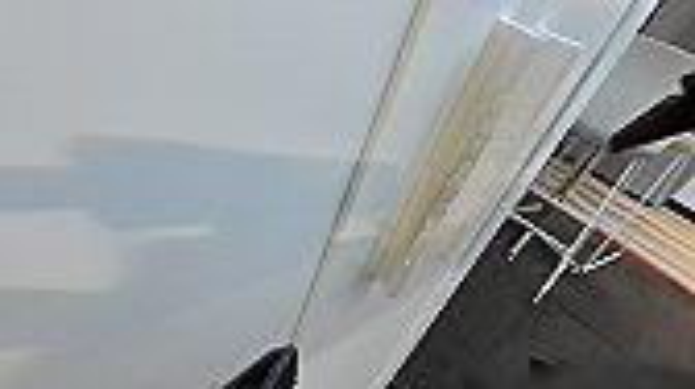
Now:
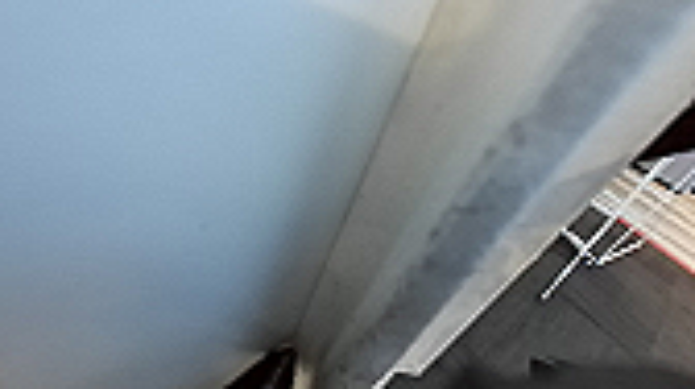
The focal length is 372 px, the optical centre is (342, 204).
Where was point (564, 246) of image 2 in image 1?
[547, 254]
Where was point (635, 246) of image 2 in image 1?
[616, 255]
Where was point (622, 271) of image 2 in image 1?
[606, 278]
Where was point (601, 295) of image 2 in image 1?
[588, 300]
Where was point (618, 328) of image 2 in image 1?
[605, 329]
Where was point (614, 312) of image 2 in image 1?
[601, 315]
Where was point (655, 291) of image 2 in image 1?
[637, 296]
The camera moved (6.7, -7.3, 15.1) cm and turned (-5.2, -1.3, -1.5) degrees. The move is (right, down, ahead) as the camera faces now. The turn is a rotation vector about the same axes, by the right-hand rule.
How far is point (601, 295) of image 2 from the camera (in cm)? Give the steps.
Match in image 1: (588, 300)
Lens distortion: small
With the camera's turn undone = (588, 300) rotated by (5.2, 1.3, 1.5) degrees = (593, 272)
Parallax in y = 272 - 295 = -23 px
Pixels from centre = 272 - 204 = 68 px
Depth = (focal length * move down - pixels from centre * move ahead) / parallax = (372 * (-7.3) - 68 * 15.1) / (-23) = (-2715.6 - 1026.8) / (-23) = -3742.4 / (-23) = 162.7 cm
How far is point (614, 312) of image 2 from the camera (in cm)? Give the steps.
Match in image 1: (601, 315)
Lens distortion: small
With the camera's turn undone = (601, 315) rotated by (5.2, 1.3, 1.5) degrees = (605, 287)
Parallax in y = 287 - 312 = -25 px
Pixels from centre = 287 - 204 = 83 px
Depth = (focal length * move down - pixels from centre * move ahead) / parallax = (372 * (-7.3) - 83 * 15.1) / (-25) = (-2715.6 - 1253.3) / (-25) = -3968.9 / (-25) = 158.8 cm
